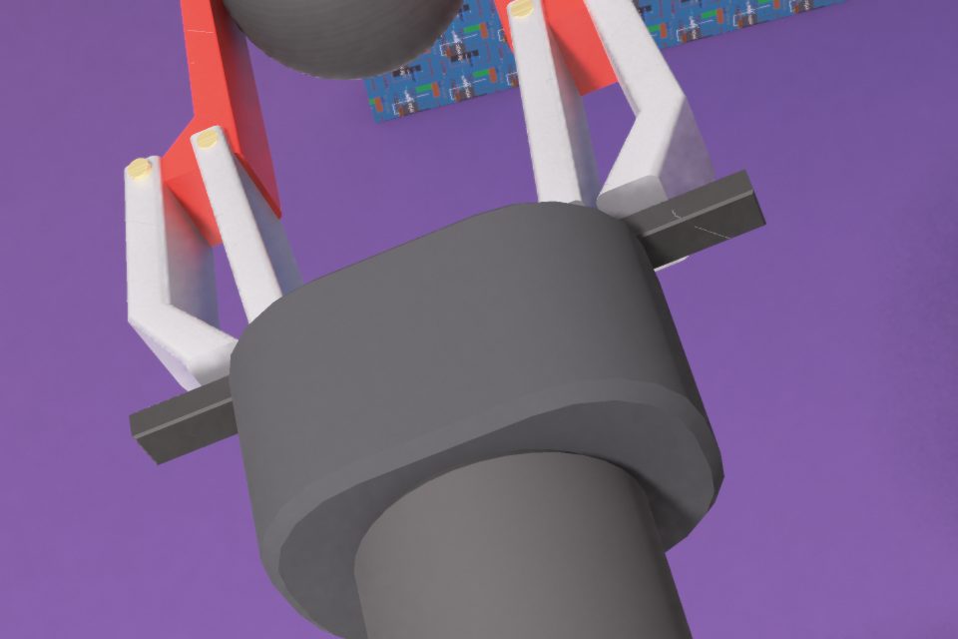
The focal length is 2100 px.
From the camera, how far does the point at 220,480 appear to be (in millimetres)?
1793

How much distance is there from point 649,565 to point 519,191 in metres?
1.641

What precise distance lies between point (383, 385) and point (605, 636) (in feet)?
0.189

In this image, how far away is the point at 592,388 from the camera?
33.4 centimetres

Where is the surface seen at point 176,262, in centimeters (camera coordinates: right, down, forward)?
(-5.8, -1.1, 40.5)

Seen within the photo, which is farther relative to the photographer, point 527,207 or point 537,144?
point 537,144

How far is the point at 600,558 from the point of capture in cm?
32.5

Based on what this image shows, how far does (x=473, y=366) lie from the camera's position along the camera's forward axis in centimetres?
34.0

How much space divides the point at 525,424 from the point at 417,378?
0.020 meters

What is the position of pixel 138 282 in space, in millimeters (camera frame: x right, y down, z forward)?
(-65, -7, 398)

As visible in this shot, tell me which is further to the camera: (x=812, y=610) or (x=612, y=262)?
(x=812, y=610)

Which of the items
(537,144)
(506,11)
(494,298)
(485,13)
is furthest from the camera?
(485,13)

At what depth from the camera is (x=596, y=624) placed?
0.316m

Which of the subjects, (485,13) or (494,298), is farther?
(485,13)

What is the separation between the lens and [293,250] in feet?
6.430

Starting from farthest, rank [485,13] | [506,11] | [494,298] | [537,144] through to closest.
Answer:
1. [485,13]
2. [506,11]
3. [537,144]
4. [494,298]

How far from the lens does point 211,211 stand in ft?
1.388

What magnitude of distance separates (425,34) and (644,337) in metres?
0.122

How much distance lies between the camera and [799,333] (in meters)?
1.801

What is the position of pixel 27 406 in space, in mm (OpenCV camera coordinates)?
(-404, 78, 1882)

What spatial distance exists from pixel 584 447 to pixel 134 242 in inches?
4.31

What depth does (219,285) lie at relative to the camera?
1.945m

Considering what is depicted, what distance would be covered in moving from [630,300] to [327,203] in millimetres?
1656
